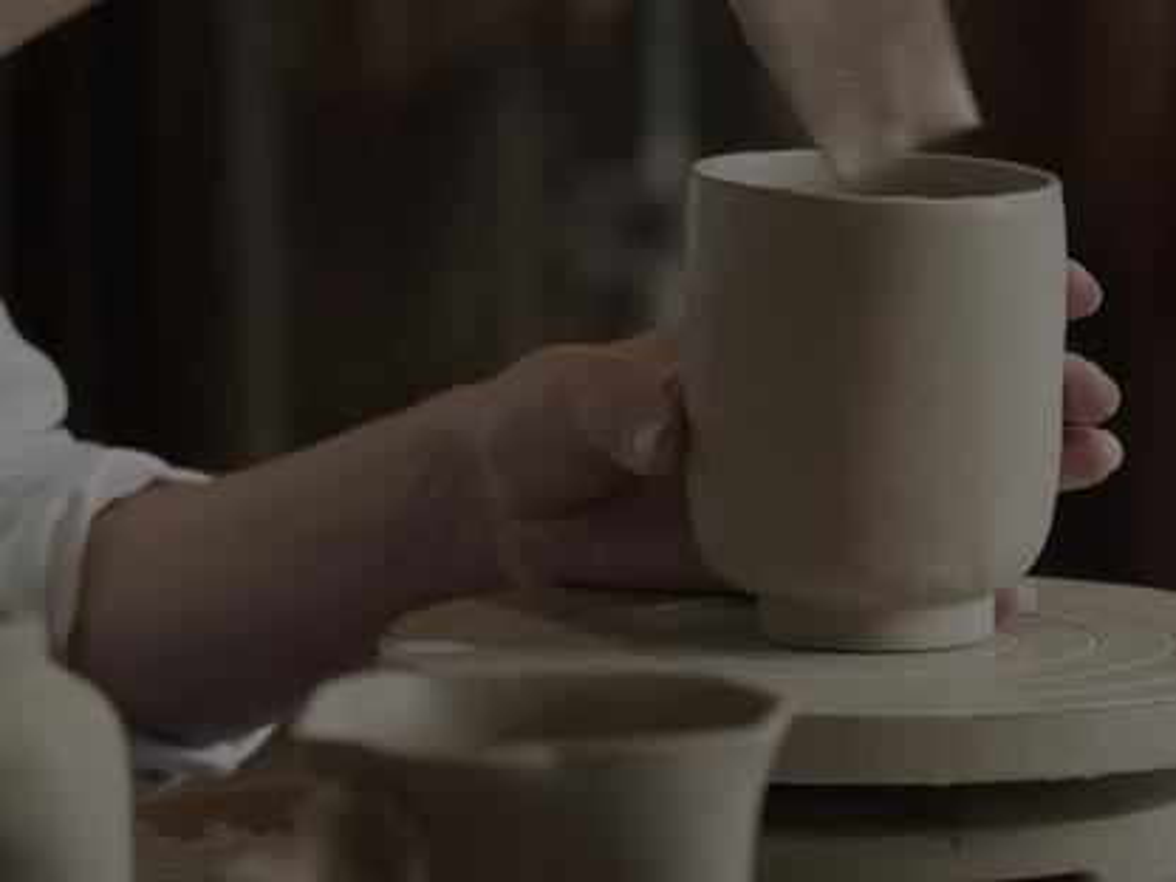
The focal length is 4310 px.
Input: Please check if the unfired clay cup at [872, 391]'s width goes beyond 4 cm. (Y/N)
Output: Y
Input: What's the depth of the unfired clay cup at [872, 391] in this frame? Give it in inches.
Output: Around 42.0 in
